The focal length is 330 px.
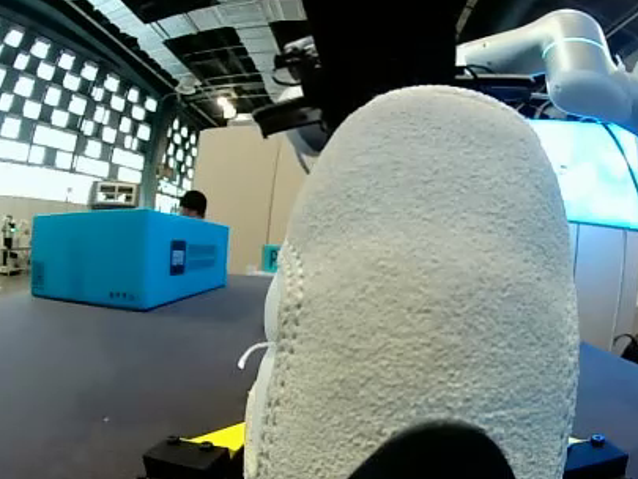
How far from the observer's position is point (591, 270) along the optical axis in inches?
75.75

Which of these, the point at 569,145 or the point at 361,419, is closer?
the point at 361,419

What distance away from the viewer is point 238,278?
37.62 inches

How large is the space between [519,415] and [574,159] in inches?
83.34

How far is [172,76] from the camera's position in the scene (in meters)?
5.54

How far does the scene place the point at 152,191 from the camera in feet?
18.33

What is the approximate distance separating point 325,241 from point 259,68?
6.16 m

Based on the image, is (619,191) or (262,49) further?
(262,49)

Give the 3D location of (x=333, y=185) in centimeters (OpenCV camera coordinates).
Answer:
(0.3, -1.2, 7.1)

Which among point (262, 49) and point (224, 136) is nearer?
point (224, 136)

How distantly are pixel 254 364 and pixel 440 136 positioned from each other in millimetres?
246

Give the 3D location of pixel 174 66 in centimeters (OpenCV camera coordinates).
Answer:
(-284.0, -328.0, 524.3)

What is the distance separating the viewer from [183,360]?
10.11 inches

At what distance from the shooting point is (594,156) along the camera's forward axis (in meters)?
1.41

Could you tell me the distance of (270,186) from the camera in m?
2.52

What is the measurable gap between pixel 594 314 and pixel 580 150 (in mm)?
1356

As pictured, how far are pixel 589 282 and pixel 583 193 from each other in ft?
3.13

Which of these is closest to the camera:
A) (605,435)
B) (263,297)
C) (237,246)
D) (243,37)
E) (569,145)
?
(605,435)

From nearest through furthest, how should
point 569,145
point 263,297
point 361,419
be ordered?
point 361,419 → point 263,297 → point 569,145

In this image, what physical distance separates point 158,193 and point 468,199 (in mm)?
6412

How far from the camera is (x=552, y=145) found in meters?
1.62

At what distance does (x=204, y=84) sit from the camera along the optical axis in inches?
223.22

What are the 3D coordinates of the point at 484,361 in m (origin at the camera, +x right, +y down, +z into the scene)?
(0.029, 0.021, 0.051)
